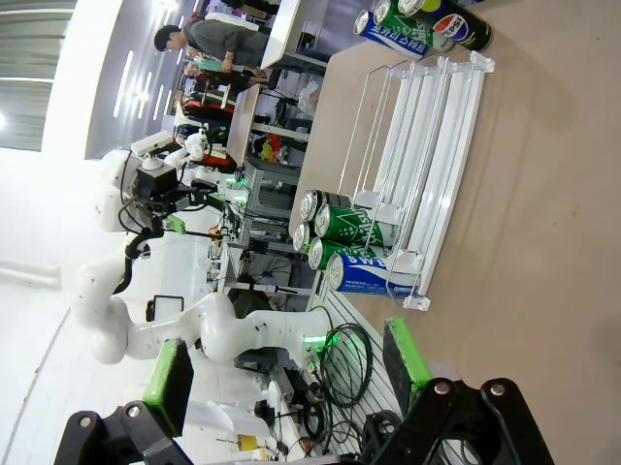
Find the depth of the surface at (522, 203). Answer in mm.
363 mm

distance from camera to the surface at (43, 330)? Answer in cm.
291.6 cm

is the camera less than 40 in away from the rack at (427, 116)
yes

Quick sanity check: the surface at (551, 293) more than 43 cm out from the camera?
no

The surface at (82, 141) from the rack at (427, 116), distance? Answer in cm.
409.1 cm

